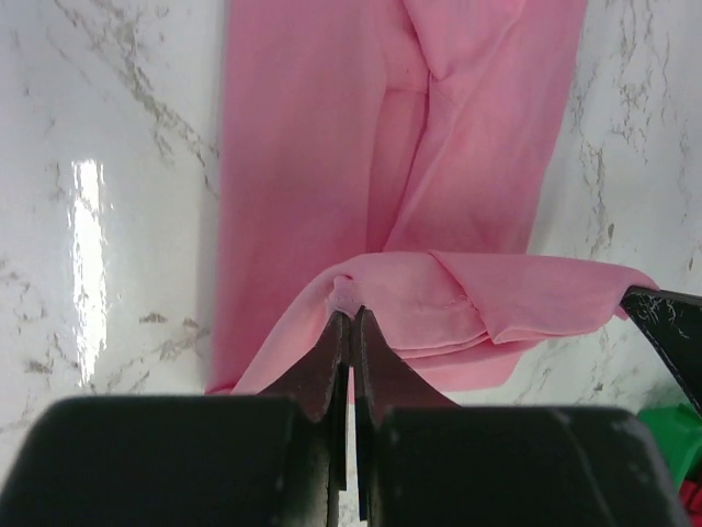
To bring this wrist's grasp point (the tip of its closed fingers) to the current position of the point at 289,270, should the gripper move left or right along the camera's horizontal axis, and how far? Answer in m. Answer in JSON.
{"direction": "left", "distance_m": 0.039}

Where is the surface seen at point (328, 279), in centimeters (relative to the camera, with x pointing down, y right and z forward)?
(0.5, -1.0, 15.6)

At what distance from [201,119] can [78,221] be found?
8.2 cm

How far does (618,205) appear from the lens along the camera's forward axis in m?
0.36

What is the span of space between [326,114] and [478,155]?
10.5 cm

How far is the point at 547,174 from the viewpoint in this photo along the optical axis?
1.047ft

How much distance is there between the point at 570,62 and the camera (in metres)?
0.29

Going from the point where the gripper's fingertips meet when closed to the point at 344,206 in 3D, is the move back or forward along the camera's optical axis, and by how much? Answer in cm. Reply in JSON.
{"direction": "forward", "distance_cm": 10.8}

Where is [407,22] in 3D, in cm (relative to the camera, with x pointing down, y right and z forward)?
(-13.7, 2.8, 24.1)

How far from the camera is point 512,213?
30.9 centimetres

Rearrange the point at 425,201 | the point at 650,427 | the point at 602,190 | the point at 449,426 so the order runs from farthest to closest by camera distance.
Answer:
the point at 650,427, the point at 602,190, the point at 425,201, the point at 449,426

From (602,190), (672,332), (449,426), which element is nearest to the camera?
(449,426)

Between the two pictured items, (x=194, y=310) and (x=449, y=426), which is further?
(x=194, y=310)

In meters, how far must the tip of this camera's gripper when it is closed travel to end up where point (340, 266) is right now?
0.02

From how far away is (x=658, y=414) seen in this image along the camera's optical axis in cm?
45.8

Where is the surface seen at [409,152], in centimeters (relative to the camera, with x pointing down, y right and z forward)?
(-7.2, 3.3, 27.2)

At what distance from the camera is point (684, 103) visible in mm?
350

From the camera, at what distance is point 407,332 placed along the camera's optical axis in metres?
0.17

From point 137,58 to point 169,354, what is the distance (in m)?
0.16

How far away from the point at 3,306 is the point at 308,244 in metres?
0.16

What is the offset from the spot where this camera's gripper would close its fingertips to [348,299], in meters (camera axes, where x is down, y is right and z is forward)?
(-0.007, -0.001, 0.002)

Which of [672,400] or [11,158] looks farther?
[672,400]

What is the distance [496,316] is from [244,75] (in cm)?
17.5

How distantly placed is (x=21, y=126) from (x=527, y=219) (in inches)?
12.13

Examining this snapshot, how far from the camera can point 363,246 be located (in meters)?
0.27

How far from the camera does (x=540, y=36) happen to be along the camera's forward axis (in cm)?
27.2

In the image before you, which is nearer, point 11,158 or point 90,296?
point 11,158
